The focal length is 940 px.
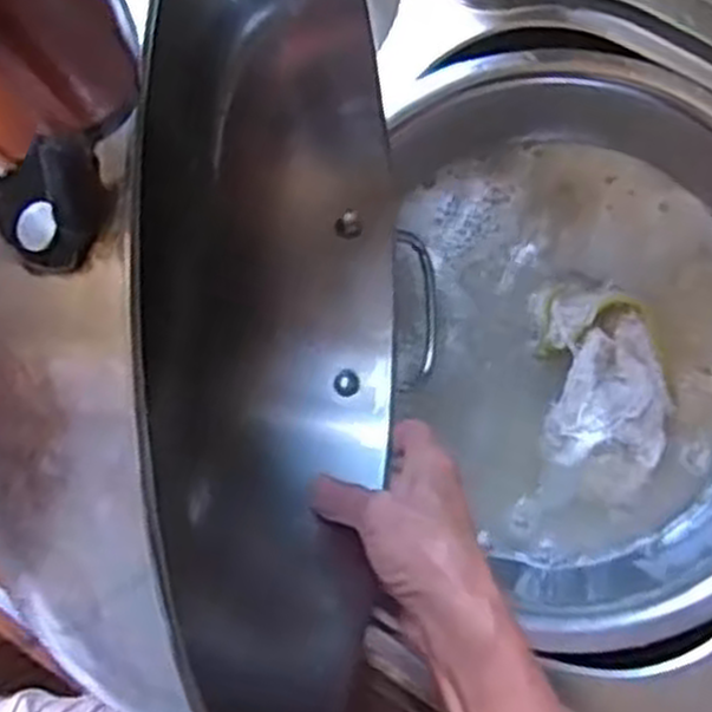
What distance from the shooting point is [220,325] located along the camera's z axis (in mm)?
482

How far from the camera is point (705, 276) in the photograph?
0.574 m

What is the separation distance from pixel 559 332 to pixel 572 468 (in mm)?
81

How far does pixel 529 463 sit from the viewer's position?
592 mm

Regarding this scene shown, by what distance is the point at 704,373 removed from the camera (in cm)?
57.9

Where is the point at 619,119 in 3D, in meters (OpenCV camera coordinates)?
(0.187, -0.166, 0.630)

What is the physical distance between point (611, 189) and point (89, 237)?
1.477 ft

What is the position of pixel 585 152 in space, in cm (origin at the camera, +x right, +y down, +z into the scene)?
(15.1, -13.3, 59.0)

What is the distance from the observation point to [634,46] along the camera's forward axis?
1.719ft

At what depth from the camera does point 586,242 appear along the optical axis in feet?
1.903

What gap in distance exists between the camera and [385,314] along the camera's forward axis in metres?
0.537

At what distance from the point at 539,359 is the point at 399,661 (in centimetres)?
19.3

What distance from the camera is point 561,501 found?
1.857ft

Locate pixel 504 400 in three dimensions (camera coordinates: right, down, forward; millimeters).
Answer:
(95, 25, 591)

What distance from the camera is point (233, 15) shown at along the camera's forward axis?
37.2 cm
